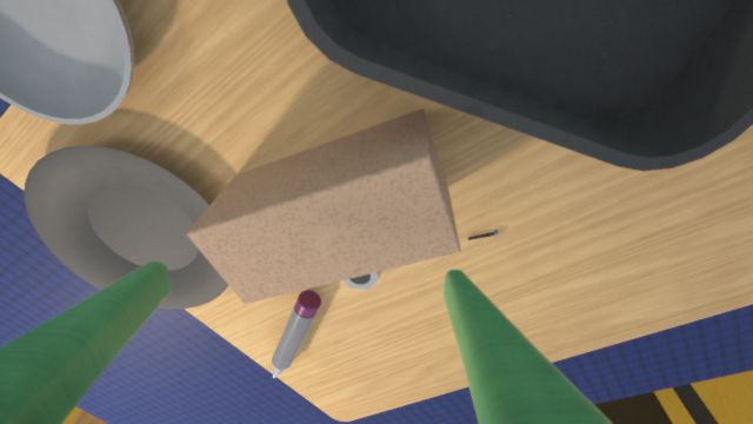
Under 30 cm from my fingertips to the bolt @ (485,234)?
Yep
From the wrist camera, does the bowl @ (65,58) show up left or right of the gripper?
Looks like left.
Would you say the surface at (131,386) is less than 60 cm from the gripper's fingertips?
Yep
